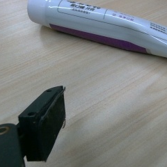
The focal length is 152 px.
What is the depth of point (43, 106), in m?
0.069
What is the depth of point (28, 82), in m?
0.136
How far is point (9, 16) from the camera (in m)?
0.173
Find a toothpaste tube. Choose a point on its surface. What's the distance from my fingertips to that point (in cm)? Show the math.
Where the fingertips would meet: pixel (118, 93), depth ≈ 11.4 cm
Toothpaste tube: pixel (125, 31), depth ≈ 14.2 cm
Forward = object depth − fingertip depth = 14.2 − 11.4 = 2.8 cm
Right of the fingertips ≈ 0.9 cm
Down from the fingertips ≈ -5.6 cm
Distance = √(forward² + right² + down²) = √(2.8² + 0.9² + (-5.6)²) = 6.3 cm
